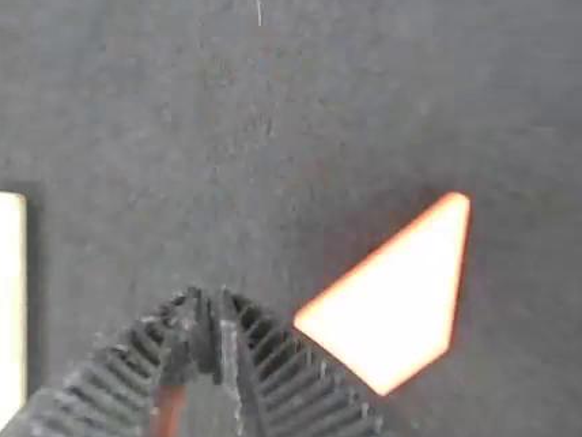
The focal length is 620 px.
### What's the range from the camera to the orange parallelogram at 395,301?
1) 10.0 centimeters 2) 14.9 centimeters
2

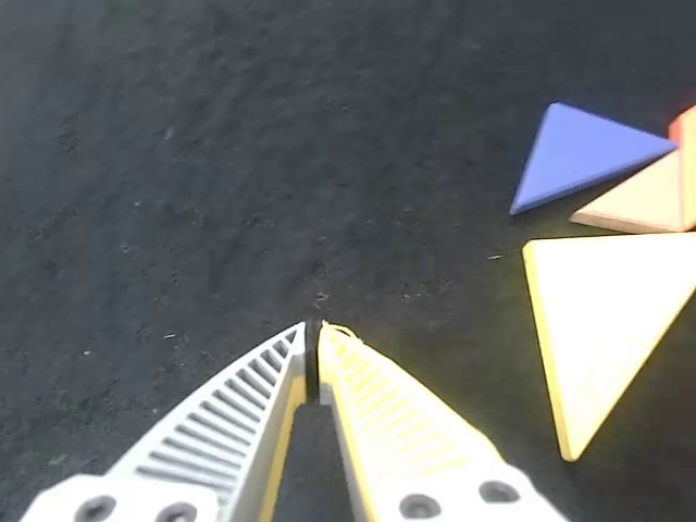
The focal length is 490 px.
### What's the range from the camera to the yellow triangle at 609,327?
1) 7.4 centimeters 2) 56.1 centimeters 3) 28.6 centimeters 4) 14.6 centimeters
4

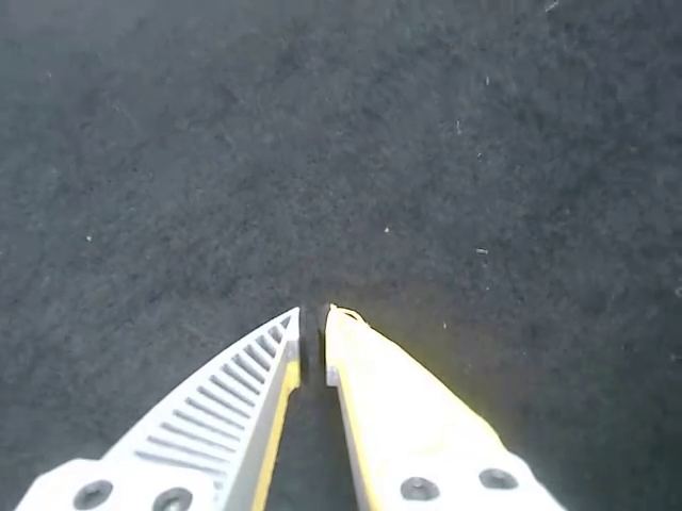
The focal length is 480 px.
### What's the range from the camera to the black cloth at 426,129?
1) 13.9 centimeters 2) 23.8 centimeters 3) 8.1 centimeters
1

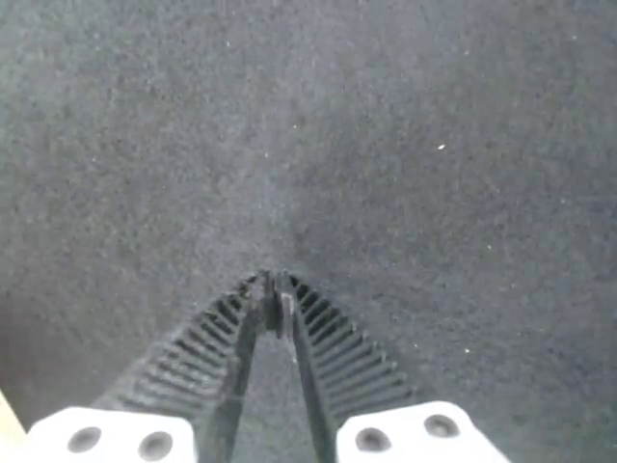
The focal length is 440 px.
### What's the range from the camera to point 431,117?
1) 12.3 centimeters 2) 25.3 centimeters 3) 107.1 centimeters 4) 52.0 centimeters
1

